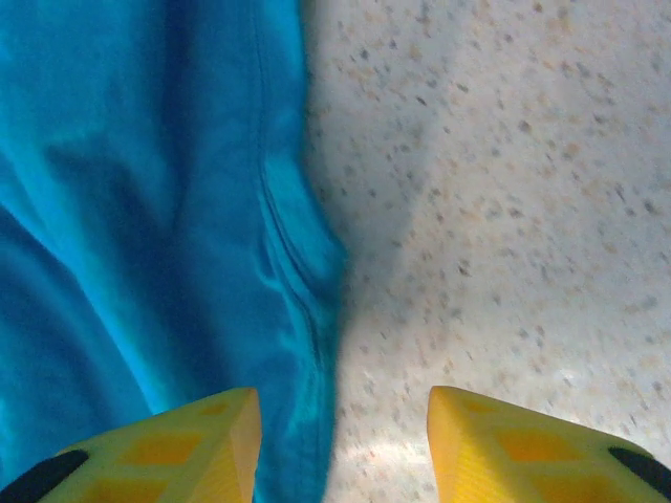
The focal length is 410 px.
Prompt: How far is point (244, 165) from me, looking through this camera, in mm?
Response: 128 mm

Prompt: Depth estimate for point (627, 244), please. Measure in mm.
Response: 114 mm

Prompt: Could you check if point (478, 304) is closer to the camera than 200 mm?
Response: yes

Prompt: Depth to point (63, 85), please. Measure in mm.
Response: 110 mm

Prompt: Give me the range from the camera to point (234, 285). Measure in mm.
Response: 131 mm

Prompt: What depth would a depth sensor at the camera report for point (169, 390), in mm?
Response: 123 mm

